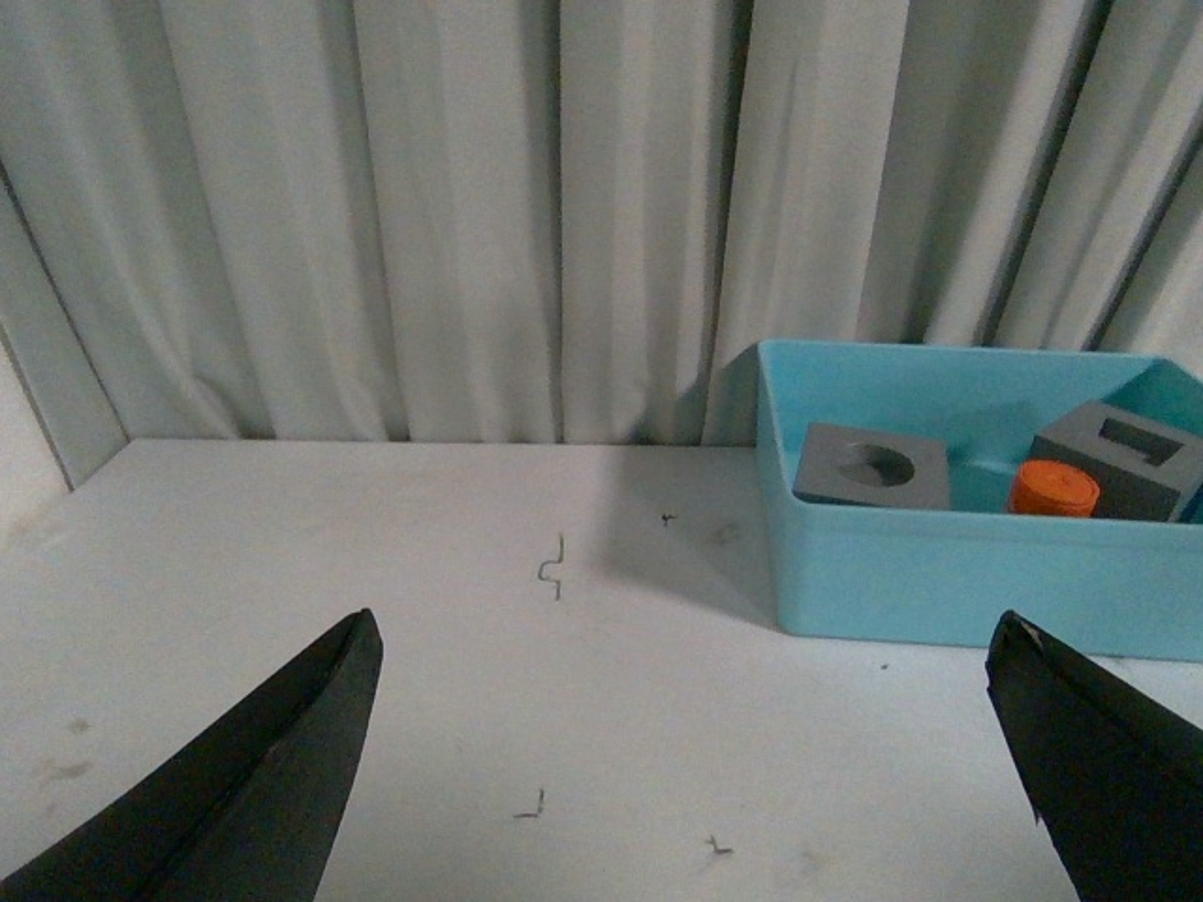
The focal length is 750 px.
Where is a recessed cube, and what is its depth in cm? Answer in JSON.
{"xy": [867, 468], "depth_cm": 48.5}
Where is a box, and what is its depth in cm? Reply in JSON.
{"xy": [1096, 596], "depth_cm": 41.9}
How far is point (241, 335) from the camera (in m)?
0.604
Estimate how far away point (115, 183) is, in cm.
52.8
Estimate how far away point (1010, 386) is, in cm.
59.3
